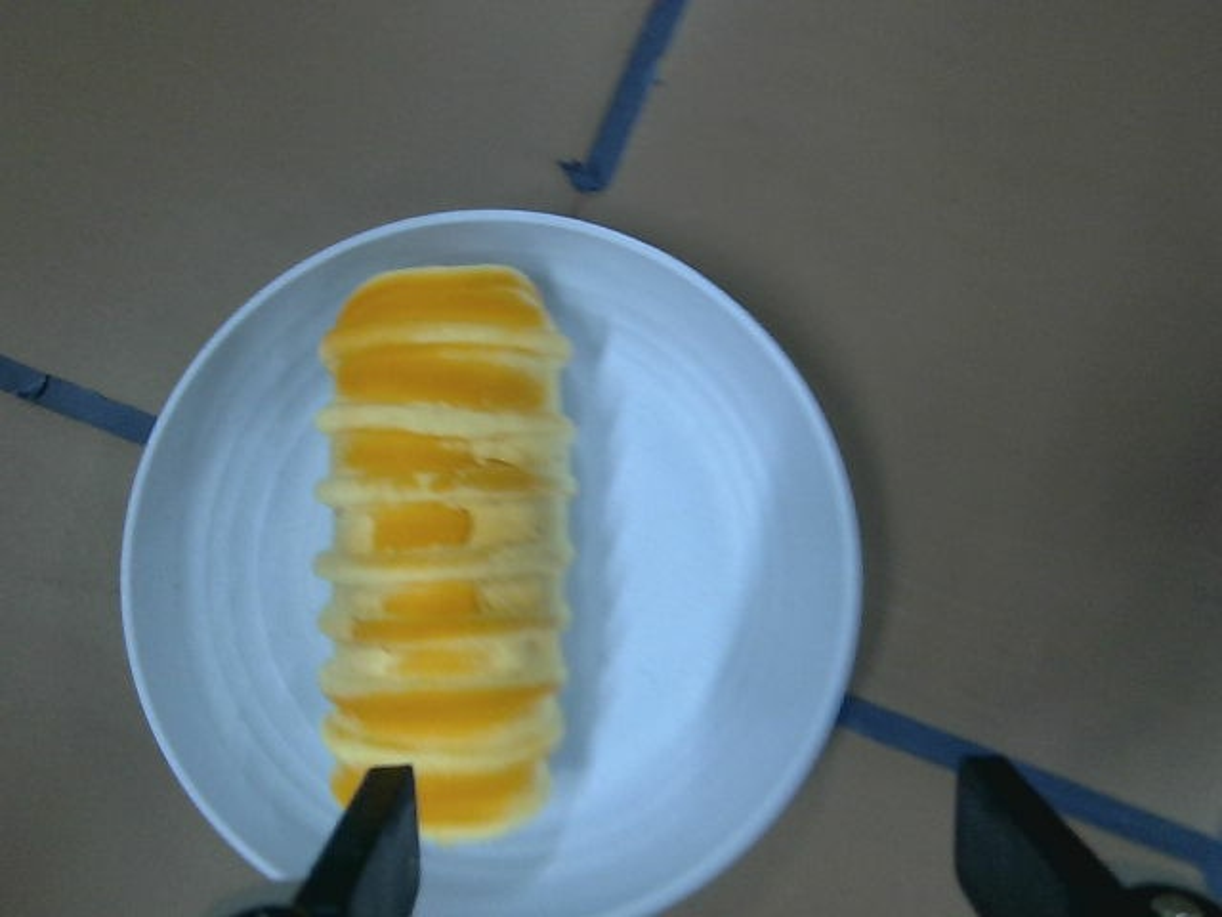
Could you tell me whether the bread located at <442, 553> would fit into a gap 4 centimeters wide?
no

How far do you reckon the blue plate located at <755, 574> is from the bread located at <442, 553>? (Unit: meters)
0.089

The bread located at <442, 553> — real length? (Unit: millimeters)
144

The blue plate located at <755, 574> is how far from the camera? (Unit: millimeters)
250

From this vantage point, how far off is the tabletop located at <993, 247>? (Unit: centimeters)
25.1

